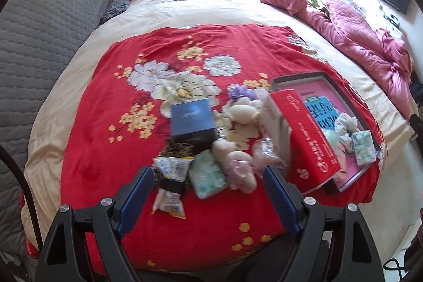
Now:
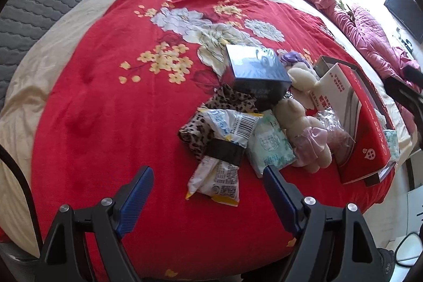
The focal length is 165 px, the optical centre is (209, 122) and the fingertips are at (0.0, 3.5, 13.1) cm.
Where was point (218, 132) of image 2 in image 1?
[163, 173]
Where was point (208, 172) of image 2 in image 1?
[160, 197]
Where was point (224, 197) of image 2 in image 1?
[175, 213]
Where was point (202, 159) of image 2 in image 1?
[158, 190]
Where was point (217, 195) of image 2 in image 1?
[170, 211]
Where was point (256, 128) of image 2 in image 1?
[195, 165]
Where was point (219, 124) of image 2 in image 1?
[163, 168]
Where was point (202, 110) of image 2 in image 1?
[155, 160]
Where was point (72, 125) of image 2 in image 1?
[84, 173]
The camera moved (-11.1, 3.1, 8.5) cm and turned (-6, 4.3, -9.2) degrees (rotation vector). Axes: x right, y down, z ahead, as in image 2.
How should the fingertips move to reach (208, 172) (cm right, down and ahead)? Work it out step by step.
In image 1: (160, 197)
Lens distortion: too large to triangulate
Depth by eye ≈ 15.5 cm
Right of the camera = (x - centre x) · depth / focal length = (208 - 209) · 15.5 / 165 = -0.1 cm
Down from the camera = (y - centre y) · depth / focal length = (172 - 122) · 15.5 / 165 = 4.7 cm
Offset = (right, down, depth) - fingertips = (-0.1, 4.7, 15.5) - (0.0, 3.5, 13.1) = (-0.1, 1.2, 2.4) cm
Would closing now pinch that exact spot? no
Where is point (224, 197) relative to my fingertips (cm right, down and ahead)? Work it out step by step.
In image 1: (175, 213)
Lens distortion: too large to triangulate
Depth by eye ≈ 15.8 cm
Right of the camera ≈ 1.6 cm
Down from the camera ≈ 7.8 cm
Offset = (right, down, depth) - fingertips = (1.6, 7.8, 15.8) - (0.0, 3.5, 13.1) = (1.6, 4.3, 2.7) cm
Would closing now pinch that exact spot? no
